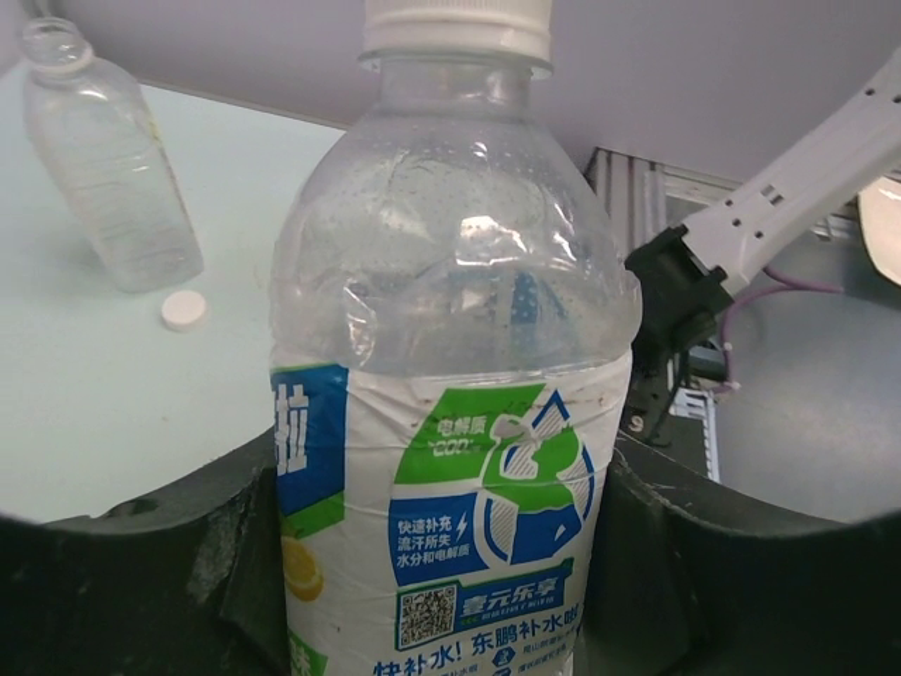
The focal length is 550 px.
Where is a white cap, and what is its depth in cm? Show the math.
Position in the image: (514, 27)
Endpoints: (367, 22), (549, 31)
Size in the image = √((549 - 367)² + (31 - 22)²) = 182 px
True size ≈ 3.0 cm
Distance from the camera = focal length × true size / size in the image = 550 × 3.0 / 182 = 9.1 cm
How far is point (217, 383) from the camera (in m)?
0.486
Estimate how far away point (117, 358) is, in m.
0.486
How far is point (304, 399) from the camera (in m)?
0.083
